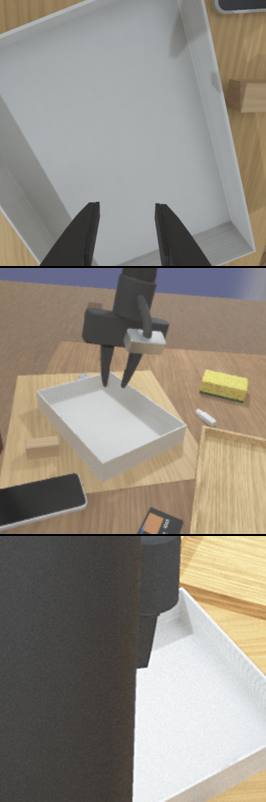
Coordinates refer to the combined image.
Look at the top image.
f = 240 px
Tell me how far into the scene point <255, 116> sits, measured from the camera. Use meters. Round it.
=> 0.24 m.
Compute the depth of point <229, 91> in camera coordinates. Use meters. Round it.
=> Estimated at 0.23 m.
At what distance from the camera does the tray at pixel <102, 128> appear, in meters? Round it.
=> I'd say 0.22 m.
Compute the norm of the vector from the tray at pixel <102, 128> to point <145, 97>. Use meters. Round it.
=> Roughly 0.05 m in a straight line.
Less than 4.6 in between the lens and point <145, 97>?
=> No
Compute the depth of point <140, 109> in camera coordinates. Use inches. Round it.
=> 9 in or so.
